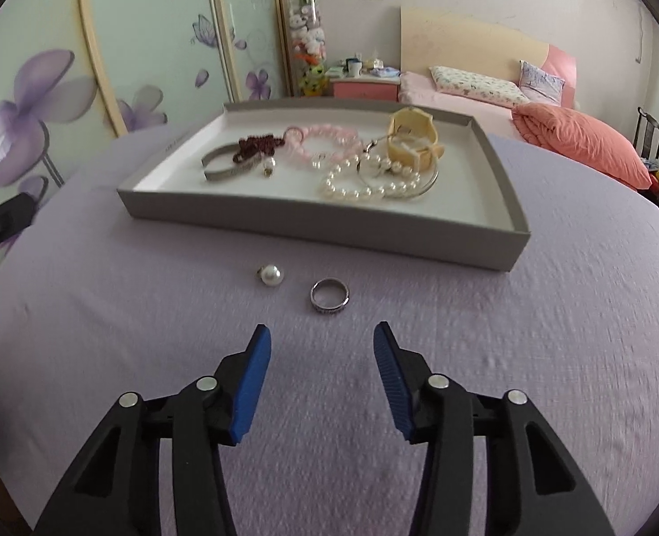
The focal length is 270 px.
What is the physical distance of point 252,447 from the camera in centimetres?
10.3

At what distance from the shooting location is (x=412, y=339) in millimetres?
135

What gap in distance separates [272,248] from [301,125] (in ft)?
0.65

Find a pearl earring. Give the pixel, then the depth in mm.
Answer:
(272, 275), 155 mm

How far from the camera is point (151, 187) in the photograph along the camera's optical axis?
232 mm

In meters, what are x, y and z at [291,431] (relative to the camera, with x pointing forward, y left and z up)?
(0.108, 0.017, -0.075)

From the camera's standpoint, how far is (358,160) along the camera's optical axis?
22.1 cm

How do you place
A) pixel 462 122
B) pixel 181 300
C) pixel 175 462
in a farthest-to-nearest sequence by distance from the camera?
pixel 462 122 → pixel 181 300 → pixel 175 462

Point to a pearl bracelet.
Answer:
(367, 184)

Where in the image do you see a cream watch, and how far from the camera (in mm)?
(413, 139), 219 mm

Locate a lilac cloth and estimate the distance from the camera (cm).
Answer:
(546, 328), 12.8 cm

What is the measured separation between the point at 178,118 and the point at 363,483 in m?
1.28

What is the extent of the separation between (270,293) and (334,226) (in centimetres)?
5.4

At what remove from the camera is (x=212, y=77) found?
103.7 cm

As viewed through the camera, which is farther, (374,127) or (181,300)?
(374,127)

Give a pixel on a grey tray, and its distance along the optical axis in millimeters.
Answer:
(323,233), 170 millimeters

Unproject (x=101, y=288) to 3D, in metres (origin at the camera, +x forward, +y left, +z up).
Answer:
(0.163, 0.181, -0.018)

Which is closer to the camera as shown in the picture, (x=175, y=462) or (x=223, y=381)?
(x=175, y=462)

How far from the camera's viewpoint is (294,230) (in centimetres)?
17.4

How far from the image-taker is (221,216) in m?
0.18

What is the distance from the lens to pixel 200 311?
15.1 centimetres

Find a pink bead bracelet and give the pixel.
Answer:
(327, 139)

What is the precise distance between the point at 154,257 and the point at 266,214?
98 millimetres
